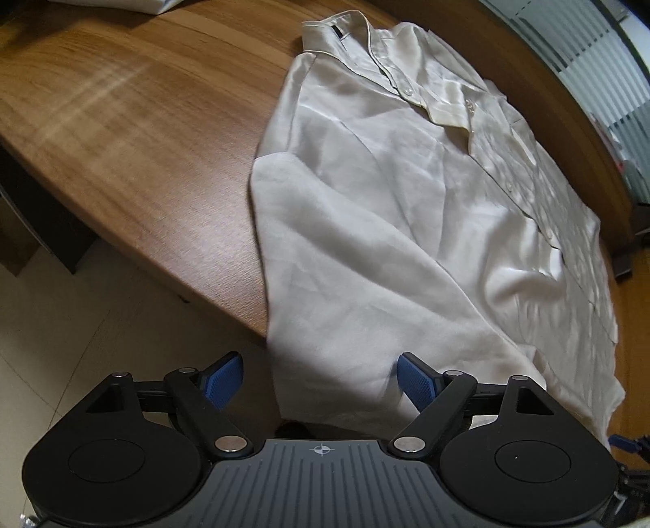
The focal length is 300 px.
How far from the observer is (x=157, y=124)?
5.09 inches

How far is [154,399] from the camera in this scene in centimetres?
7.6

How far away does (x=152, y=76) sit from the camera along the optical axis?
136mm

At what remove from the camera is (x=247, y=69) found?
0.555 ft

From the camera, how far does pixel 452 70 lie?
316mm

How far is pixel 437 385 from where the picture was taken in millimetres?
93

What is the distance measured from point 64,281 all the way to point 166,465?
84.6 centimetres

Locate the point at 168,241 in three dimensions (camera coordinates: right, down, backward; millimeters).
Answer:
(-66, -15, -117)

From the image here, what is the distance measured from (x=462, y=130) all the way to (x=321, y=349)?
0.250m

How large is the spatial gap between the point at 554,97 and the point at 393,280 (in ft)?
1.600

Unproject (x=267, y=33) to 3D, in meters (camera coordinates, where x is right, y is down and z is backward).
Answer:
(-0.049, -0.205, -0.195)

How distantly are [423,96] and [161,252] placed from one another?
0.876 ft

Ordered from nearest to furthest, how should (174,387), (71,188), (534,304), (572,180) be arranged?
(174,387) < (71,188) < (534,304) < (572,180)

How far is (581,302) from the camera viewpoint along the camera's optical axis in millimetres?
267

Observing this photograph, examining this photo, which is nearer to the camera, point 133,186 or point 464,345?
point 133,186

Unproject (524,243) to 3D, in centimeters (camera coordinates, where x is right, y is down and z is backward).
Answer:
(18.7, -3.1, -24.2)

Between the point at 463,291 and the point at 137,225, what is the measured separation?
18.2 centimetres

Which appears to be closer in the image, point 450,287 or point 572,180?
point 450,287

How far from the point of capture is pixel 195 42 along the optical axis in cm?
16.0

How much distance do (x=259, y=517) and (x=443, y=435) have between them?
4.5cm

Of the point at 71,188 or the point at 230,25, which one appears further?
the point at 230,25

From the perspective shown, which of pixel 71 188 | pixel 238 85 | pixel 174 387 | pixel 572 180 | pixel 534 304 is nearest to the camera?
pixel 174 387

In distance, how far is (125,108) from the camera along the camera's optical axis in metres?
0.123
